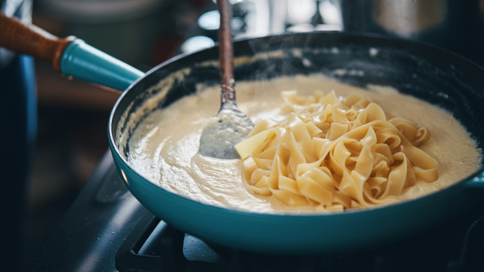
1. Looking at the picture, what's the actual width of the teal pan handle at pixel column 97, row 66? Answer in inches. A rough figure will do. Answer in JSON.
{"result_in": 1}
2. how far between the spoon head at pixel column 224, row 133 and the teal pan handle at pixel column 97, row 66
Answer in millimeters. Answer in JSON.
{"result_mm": 107}
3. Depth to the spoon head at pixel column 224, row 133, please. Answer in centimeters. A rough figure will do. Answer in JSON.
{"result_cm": 52}
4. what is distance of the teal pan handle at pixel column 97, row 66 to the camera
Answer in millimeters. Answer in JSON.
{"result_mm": 519}
